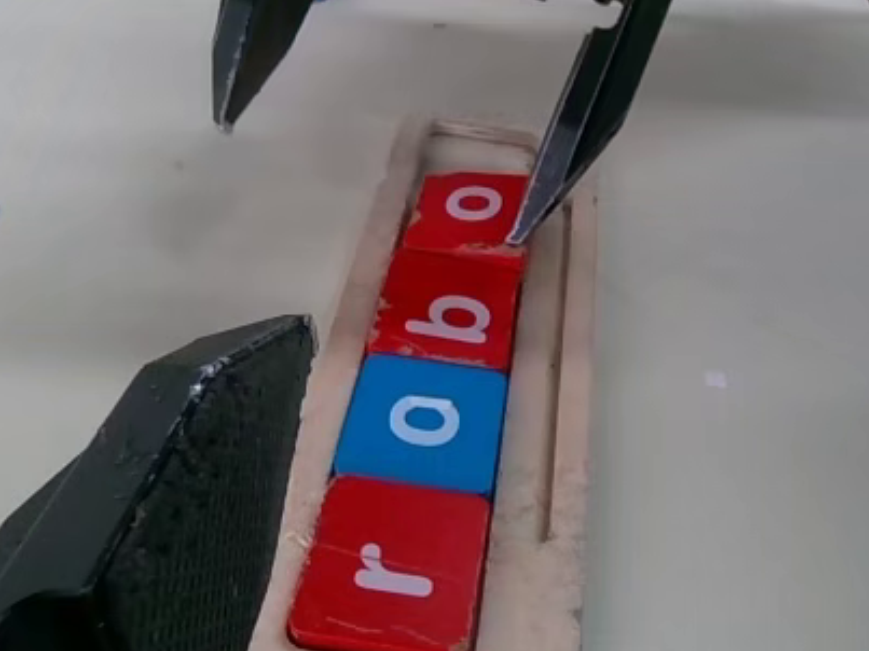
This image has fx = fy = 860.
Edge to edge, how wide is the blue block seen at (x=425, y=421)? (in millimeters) 31 millimeters
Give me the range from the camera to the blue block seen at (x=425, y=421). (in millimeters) 176 millimeters
